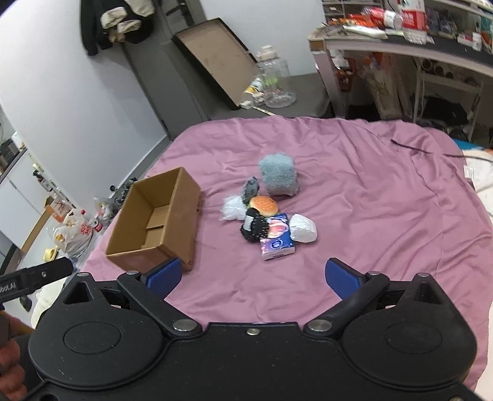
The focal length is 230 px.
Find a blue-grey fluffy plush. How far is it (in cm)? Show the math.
Pixel: (278, 179)
Endpoints: (274, 153), (283, 195)
Size in pixels = sqrt((283 - 274)^2 + (195 - 153)^2) = 43 px
Real size: about 8.1 cm
Depth = focal length * real size / size in pixels = 230 * 8.1 / 43 = 43.3 cm
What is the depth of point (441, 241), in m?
0.272
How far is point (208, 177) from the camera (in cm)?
56.7
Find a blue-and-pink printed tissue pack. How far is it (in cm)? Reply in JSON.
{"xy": [277, 242], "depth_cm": 35.2}
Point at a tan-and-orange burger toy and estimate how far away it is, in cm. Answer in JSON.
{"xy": [264, 207], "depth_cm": 40.4}
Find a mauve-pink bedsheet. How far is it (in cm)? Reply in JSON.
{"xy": [354, 191], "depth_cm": 38.8}
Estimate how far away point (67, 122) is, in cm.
102.0
